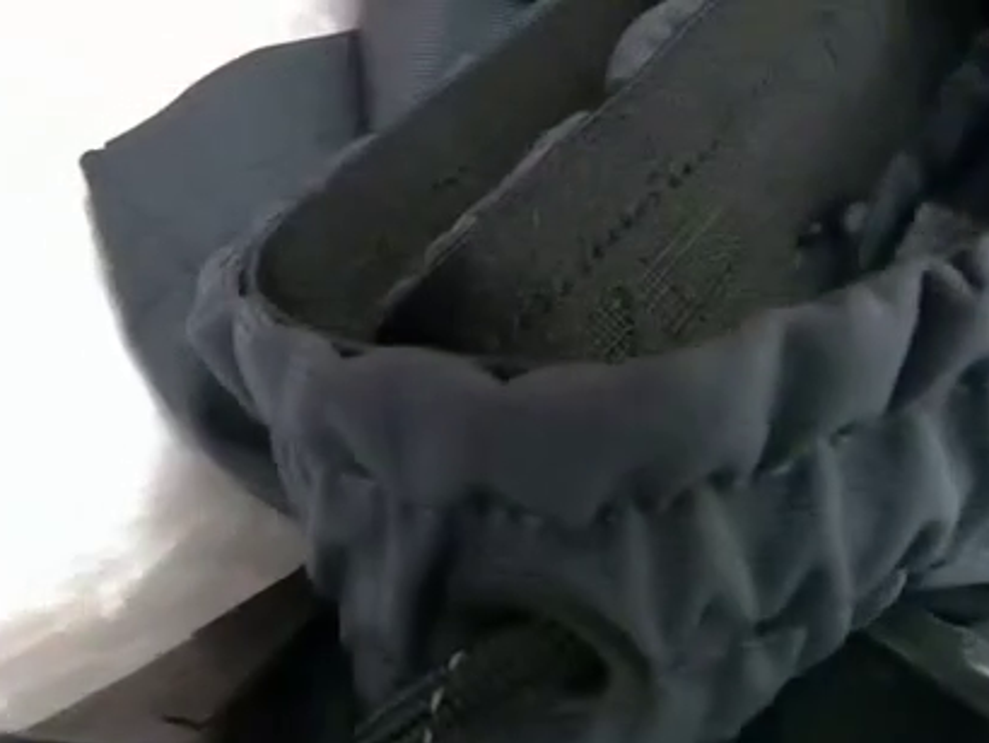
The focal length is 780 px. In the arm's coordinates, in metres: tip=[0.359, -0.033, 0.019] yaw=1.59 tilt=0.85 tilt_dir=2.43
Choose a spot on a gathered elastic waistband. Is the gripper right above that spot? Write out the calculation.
Gathered elastic waistband: at (664, 459)
Going straight down, the gripper lands at: (549, 578)
Gap right in the image ≈ -0.025 m (measured in the arm's xy plane; from this camera angle, the point appears right of the landing spot)
Gap up in the image ≈ 0.005 m
Image right, in the arm's axes = (cos(yaw), sin(yaw)) = (cos(1.59), sin(1.59)) = (-0.019, 1.000)
Image up, in the arm's axes = (-sin(yaw), cos(yaw)) = (-1.000, -0.019)
Move = gap right × image right + gap up × image up = -0.025 × (-0.019, 1.000) + 0.005 × (-1.000, -0.019) = (-0.005, -0.025) m
New position = tip + move = (0.359, -0.033) + (-0.005, -0.025) = (0.354, -0.058) m
Distance to move = √((-0.005)² + (-0.025)²) = 0.025 m
Lined up (within 0.02 m)? 0.025 ≥ 0.02, so no
